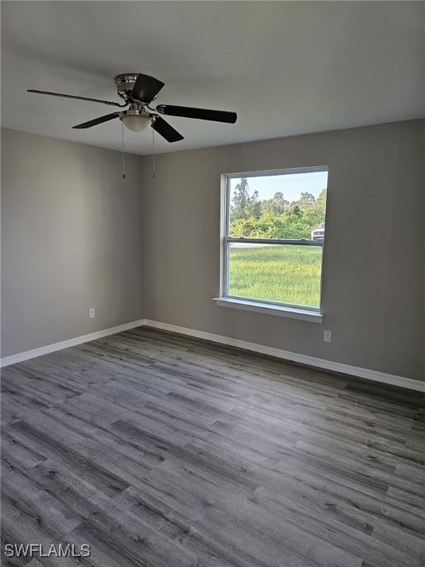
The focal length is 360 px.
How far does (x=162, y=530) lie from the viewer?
5.84 ft

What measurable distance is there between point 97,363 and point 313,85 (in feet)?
10.8

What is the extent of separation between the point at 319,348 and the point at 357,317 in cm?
54

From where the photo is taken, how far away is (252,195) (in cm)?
423

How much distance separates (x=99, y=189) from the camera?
453 centimetres

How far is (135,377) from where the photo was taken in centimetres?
356

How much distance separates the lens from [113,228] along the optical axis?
4.79m

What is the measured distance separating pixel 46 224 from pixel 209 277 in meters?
2.00

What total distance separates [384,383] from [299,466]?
1607mm

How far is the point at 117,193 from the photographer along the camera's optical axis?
4.77m

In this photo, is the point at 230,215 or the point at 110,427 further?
the point at 230,215

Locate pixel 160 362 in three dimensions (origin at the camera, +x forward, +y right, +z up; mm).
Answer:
(3961, -577, -872)

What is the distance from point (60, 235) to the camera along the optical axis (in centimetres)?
416

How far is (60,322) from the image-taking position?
426 centimetres

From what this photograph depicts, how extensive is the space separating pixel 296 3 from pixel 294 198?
252cm

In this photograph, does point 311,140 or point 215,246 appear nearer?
point 311,140

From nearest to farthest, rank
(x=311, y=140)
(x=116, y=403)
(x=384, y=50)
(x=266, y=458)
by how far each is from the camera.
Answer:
(x=384, y=50)
(x=266, y=458)
(x=116, y=403)
(x=311, y=140)

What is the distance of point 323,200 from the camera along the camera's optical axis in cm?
372

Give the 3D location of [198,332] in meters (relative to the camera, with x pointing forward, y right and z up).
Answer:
(4.78, -0.18, -0.66)

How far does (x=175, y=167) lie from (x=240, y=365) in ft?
8.65

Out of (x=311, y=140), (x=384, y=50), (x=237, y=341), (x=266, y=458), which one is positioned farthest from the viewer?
(x=237, y=341)

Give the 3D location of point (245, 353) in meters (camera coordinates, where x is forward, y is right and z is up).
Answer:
(4.23, 0.39, -0.83)

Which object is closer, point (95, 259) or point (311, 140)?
point (311, 140)
